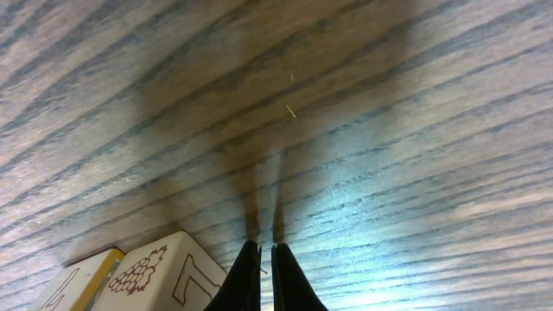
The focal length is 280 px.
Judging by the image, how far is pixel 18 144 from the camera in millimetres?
84

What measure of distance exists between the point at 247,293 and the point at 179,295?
33mm

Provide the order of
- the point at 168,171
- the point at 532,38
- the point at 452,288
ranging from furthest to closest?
the point at 452,288 > the point at 168,171 > the point at 532,38

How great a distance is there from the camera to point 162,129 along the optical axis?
0.078 metres

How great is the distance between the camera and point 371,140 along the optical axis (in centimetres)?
7.7

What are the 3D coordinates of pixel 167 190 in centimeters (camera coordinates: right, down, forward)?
(-3.4, 1.2, 9.0)

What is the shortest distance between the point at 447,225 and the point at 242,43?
0.084 m

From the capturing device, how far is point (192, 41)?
66 mm

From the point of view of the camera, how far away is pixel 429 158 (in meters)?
0.078

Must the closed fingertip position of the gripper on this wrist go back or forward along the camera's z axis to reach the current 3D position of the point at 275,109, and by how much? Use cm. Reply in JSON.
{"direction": "back", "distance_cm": 2.1}

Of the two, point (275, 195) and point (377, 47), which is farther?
point (275, 195)

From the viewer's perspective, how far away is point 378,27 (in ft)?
0.204

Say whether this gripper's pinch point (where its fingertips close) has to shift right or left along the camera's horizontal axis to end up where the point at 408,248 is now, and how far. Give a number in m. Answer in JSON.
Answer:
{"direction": "right", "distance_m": 0.047}

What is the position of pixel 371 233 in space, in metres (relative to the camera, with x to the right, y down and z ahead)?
(0.033, 0.027, 0.094)

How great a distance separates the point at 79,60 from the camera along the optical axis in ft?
0.228

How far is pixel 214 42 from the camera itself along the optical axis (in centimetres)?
6.6

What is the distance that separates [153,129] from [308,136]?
0.142 feet

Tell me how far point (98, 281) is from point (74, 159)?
0.138ft

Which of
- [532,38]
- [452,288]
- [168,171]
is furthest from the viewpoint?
[452,288]

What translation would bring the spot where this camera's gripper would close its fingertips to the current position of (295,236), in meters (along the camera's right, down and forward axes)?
(0.008, -0.006, 0.002)

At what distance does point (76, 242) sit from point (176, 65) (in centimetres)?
8.3

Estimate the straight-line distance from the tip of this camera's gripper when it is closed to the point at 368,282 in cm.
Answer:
4.2

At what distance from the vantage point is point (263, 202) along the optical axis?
0.295 feet

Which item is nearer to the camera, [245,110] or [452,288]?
[245,110]

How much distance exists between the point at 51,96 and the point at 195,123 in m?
0.039

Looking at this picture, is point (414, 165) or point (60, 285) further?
point (60, 285)

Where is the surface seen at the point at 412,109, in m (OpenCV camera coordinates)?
(0.036, -0.011, 0.071)
